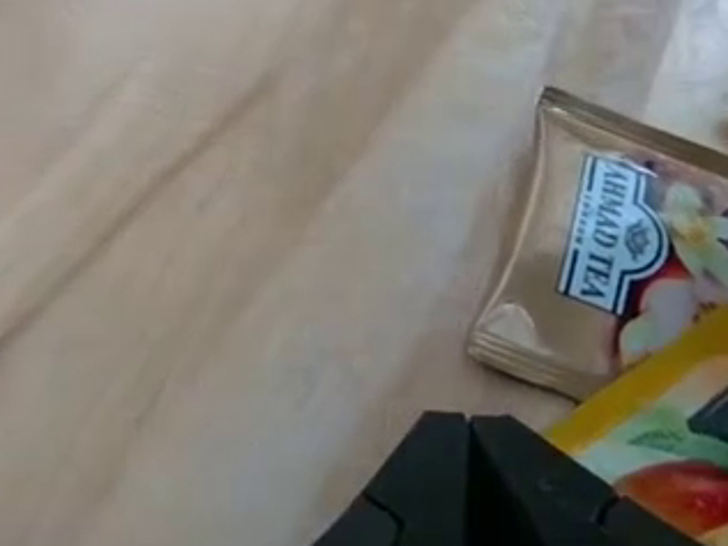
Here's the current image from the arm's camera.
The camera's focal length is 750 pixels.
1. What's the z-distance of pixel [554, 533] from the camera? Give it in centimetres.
Depth: 6.7 cm.
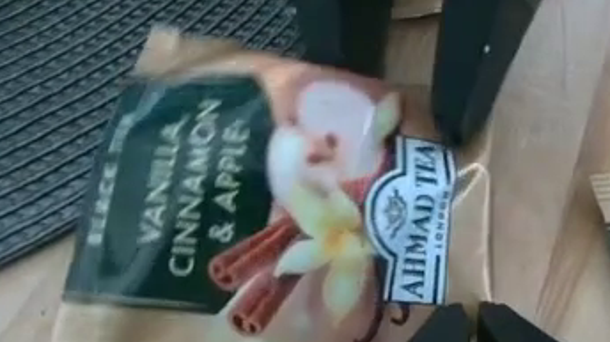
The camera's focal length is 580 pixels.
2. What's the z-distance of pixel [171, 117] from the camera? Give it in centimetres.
Depth: 10.5 cm.
